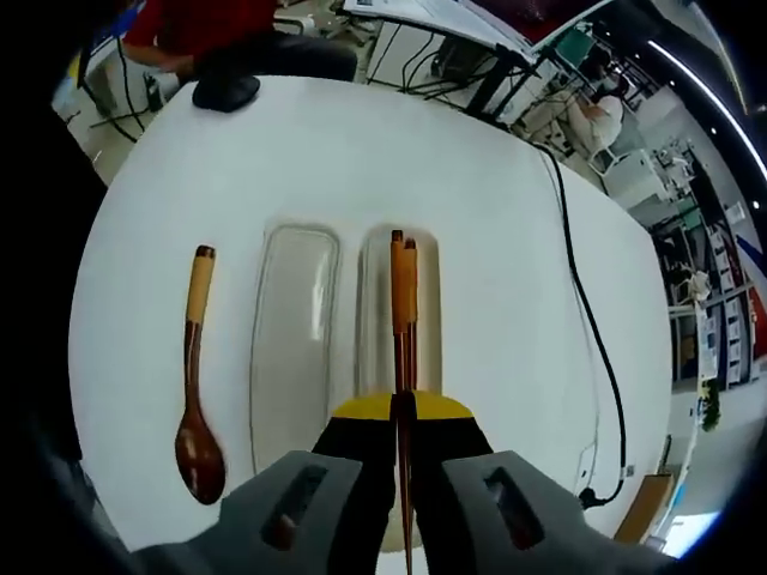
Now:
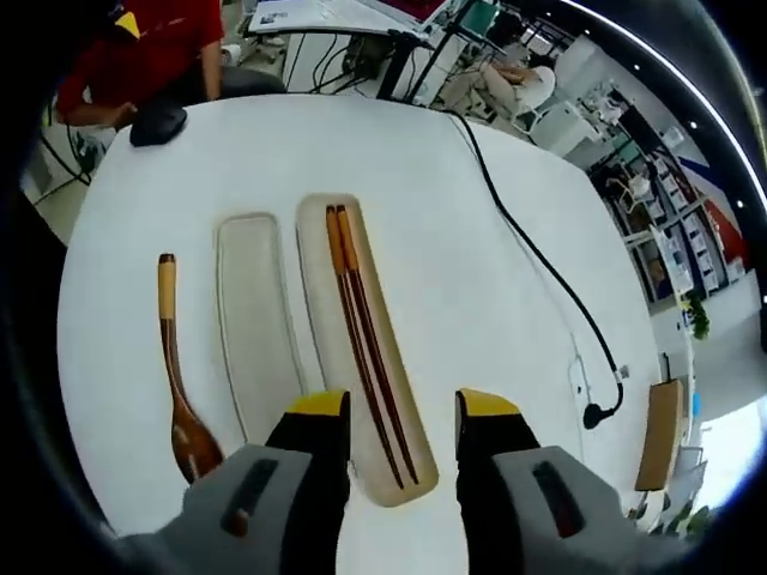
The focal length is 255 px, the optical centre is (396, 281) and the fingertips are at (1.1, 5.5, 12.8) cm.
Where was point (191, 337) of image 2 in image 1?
[216, 349]
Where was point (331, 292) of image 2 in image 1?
[384, 344]
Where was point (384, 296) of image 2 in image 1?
[442, 361]
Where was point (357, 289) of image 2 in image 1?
[410, 344]
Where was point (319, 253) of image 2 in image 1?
[379, 294]
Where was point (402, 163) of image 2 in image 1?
[485, 200]
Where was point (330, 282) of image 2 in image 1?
[385, 331]
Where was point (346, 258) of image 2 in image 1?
[406, 304]
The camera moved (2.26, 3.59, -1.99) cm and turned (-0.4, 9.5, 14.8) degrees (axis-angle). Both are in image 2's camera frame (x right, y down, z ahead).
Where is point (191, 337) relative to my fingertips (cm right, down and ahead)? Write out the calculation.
In image 1: (216, 349)
Lens distortion: too large to triangulate
Depth by eye: about 13.4 cm
Right of the camera: about -14.6 cm
Down from the camera: about 4.0 cm
Offset = (right, down, depth) - fingertips = (-14.6, 4.0, 13.4) - (1.1, 5.5, 12.8) = (-15.7, -1.5, 0.6) cm
Between the fingers? no
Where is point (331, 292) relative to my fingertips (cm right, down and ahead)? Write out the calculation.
In image 1: (384, 344)
Lens distortion: small
Without the rotation = (384, 344) rotated by (0.4, -9.5, -14.8) degrees = (358, 350)
Disparity in y = 350 - 292 = 58 px
Pixels from centre = 350 - 281 = 69 px
Depth = (focal length * move down - pixels from centre * move ahead) / disparity = (255 * 3.59 - 69 * (-1.99)) / 58 = (915.45 - (-137.31)) / 58 = 1052.76 / 58 = 18.2 cm
Right of the camera = (x - centre x) * depth / focal length = (331 - 396) * 18.2 / 255 = -4.6 cm
Down from the camera = (y - centre y) * depth / focal length = (292 - 281) * 18.2 / 255 = 0.8 cm
Offset = (right, down, depth) - fingertips = (-4.6, 0.8, 18.2) - (1.1, 5.5, 12.8) = (-5.7, -4.7, 5.4) cm
Between the fingers? no
